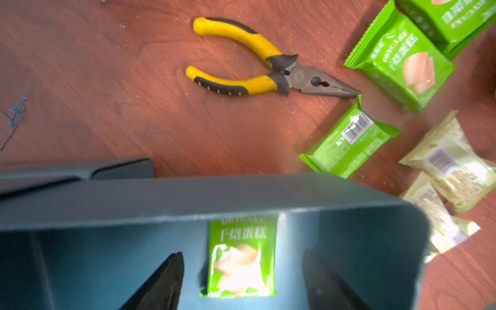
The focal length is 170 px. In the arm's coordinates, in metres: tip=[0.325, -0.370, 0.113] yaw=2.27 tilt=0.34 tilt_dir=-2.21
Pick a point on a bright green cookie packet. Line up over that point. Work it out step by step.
Bright green cookie packet: pixel (241, 242)
Spot straight below the gripper: (252, 194)
Gap right in the picture ≈ -0.005 m
Gap up in the picture ≈ -0.019 m
Picture right, in the arm's axes = (cos(yaw), sin(yaw)) = (cos(2.27), sin(2.27)) = (-0.644, 0.765)
Picture up, in the arm's axes = (-sin(yaw), cos(yaw)) = (-0.765, -0.644)
Move = gap right * picture right + gap up * picture up = -0.005 * (-0.644, 0.765) + (-0.019) * (-0.765, -0.644) = (0.018, 0.008) m
Goal = tip + move = (0.325, -0.370) + (0.018, 0.008) = (0.343, -0.362) m
Distance to move = sqrt(0.018^2 + 0.008^2) = 0.01970 m
Lined up already (within 0.02 m)? 0.01970 < 0.02, so yes
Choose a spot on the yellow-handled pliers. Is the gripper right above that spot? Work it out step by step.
Yellow-handled pliers: pixel (309, 80)
Spot straight below the gripper: (252, 194)
Gap right in the picture ≈ 0.053 m
Gap up in the picture ≈ 0.106 m
Picture right, in the arm's axes = (cos(yaw), sin(yaw)) = (cos(2.27), sin(2.27)) = (-0.644, 0.765)
Picture up, in the arm's axes = (-sin(yaw), cos(yaw)) = (-0.765, -0.644)
Move = gap right * picture right + gap up * picture up = 0.053 * (-0.644, 0.765) + 0.106 * (-0.765, -0.644) = (-0.115, -0.028) m
Goal = tip + move = (0.325, -0.370) + (-0.115, -0.028) = (0.210, -0.398) m
Distance to move = sqrt((-0.115)^2 + (-0.028)^2) = 0.118 m
Lined up (within 0.02 m)? 0.118 >= 0.02, so no
